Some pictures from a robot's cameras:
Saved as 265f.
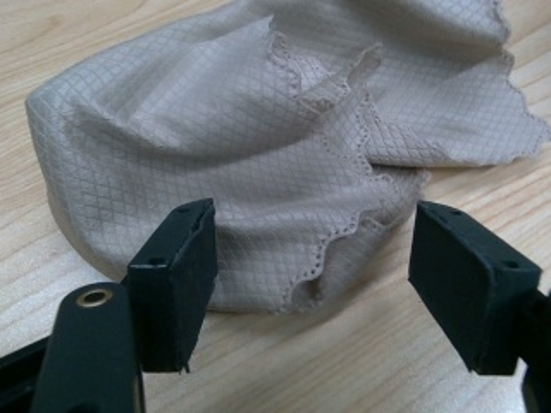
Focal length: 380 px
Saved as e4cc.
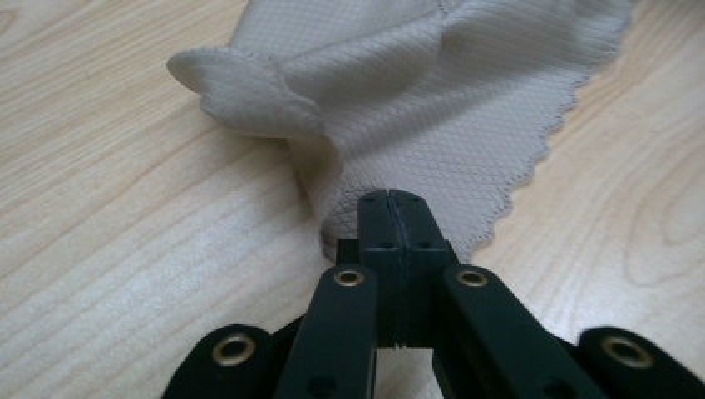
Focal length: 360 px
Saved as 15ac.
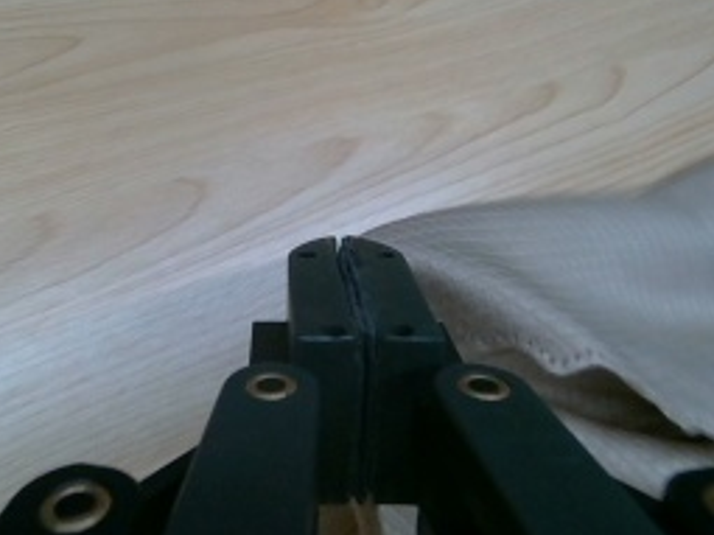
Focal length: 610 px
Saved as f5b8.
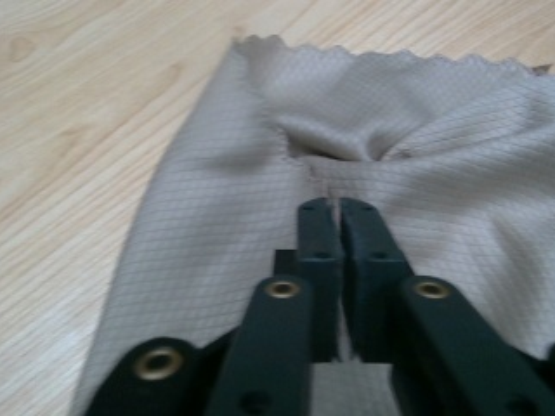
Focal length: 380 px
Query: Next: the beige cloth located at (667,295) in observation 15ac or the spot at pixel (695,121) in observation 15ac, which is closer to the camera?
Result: The beige cloth located at (667,295) in observation 15ac is nearer the lens.
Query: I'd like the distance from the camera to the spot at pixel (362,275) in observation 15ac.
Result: It's about 0.104 metres away.
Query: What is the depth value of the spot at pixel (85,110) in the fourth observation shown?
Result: I'd estimate 0.156 metres.
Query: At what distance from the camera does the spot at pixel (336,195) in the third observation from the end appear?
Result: About 0.100 metres from the camera.
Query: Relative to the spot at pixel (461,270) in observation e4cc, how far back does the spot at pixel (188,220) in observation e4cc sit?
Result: By about 0.041 metres.
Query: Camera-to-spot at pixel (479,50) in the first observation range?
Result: That's 0.133 metres.
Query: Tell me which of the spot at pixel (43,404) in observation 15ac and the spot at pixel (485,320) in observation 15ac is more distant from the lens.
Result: The spot at pixel (485,320) in observation 15ac sits farther back.
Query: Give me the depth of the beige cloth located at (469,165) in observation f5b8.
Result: 0.106 metres or so.
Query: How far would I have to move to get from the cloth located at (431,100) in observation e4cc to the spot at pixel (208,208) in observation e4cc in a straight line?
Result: approx 0.081 metres
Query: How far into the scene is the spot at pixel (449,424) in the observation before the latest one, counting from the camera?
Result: 0.070 metres or so.
